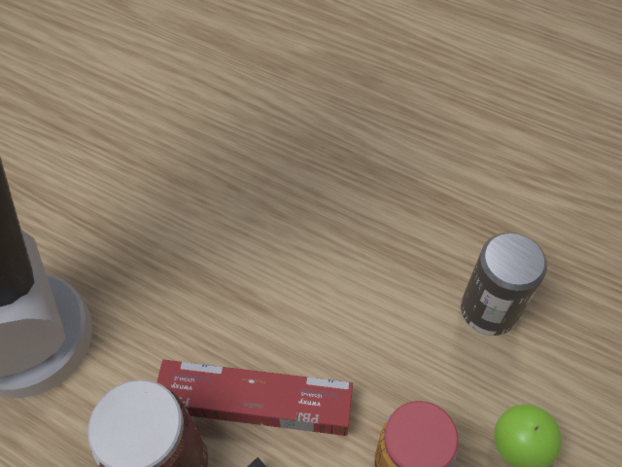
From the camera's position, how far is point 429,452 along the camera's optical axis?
1.977ft

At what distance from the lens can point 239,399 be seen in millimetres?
701

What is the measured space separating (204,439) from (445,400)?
258 mm

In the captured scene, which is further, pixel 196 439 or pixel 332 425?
pixel 332 425

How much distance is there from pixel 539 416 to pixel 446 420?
0.367 ft

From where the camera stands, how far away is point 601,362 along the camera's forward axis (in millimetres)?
753

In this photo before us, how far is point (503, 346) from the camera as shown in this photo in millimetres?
764

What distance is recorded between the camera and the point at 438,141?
3.003 feet

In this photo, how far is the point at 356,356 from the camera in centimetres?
76.0

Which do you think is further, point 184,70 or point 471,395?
point 184,70

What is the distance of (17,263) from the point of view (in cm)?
61.2

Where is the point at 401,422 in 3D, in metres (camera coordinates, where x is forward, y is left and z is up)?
(0.616, -0.082, -0.170)

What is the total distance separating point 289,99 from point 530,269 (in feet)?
1.43

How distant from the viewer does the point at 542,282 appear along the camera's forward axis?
0.81 m

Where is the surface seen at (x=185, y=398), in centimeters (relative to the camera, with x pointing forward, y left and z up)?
(70.2, 12.9, -16.9)

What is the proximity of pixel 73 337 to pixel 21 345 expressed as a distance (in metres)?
0.07

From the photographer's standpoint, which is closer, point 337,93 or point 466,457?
point 466,457

